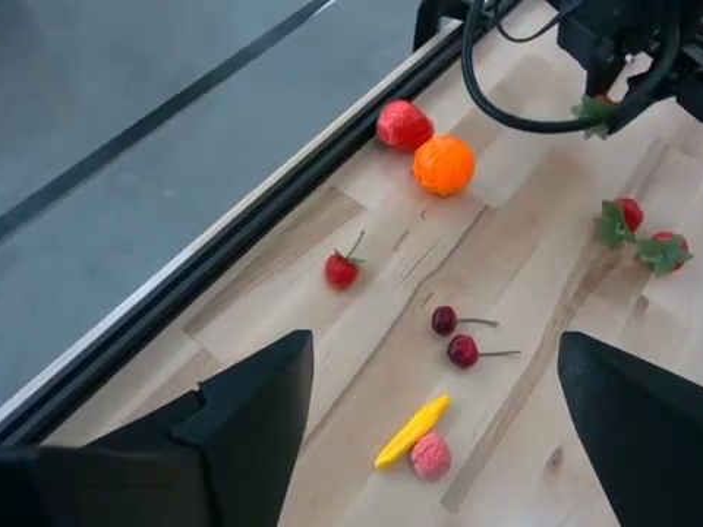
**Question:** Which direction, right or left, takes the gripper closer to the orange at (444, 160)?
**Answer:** right

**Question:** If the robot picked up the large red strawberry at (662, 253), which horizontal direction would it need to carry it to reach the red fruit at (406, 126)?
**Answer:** left

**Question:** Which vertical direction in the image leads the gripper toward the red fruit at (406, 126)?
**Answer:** up

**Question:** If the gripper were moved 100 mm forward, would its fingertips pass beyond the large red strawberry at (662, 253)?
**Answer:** no

